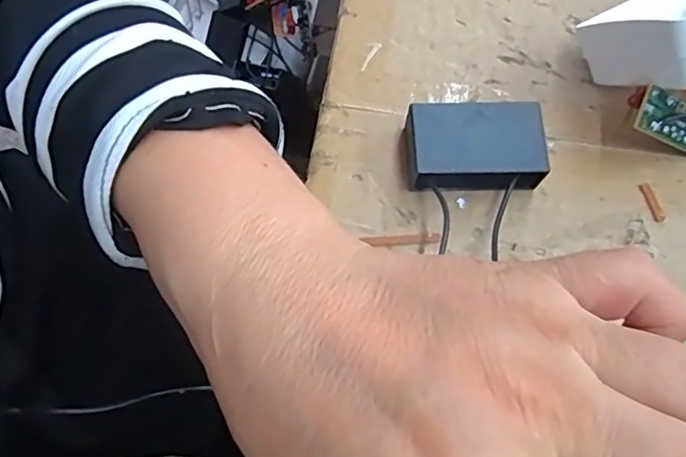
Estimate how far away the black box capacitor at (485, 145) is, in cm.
21.2
